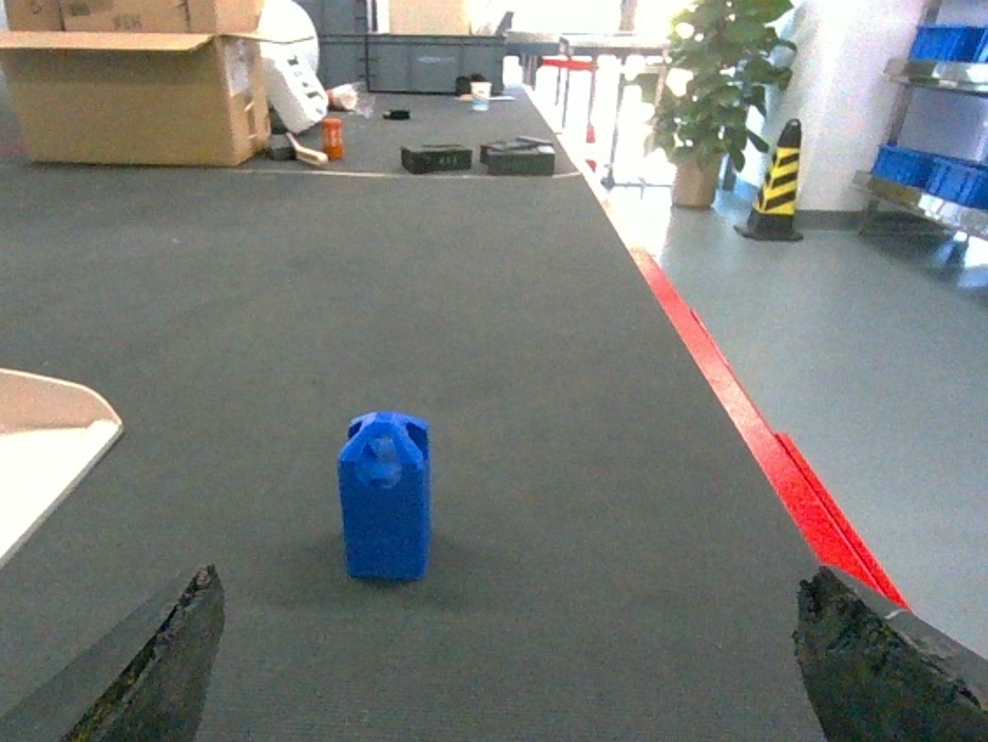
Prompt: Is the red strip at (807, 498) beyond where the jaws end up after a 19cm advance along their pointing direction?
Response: Yes

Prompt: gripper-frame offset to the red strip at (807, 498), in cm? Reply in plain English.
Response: Go 23.9cm to the right, 20.7cm down and 31.1cm forward.

